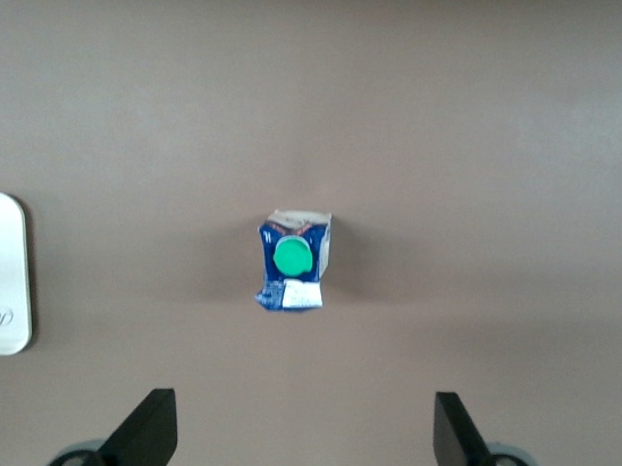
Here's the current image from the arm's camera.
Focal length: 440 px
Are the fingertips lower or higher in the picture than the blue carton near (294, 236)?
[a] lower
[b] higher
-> a
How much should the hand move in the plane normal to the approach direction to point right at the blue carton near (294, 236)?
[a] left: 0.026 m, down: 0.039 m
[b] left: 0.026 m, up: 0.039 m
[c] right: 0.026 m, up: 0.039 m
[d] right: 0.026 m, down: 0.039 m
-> b
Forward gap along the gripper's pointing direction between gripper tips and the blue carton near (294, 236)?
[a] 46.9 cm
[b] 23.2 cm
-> b
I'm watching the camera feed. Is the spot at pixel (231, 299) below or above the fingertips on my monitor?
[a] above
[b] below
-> a
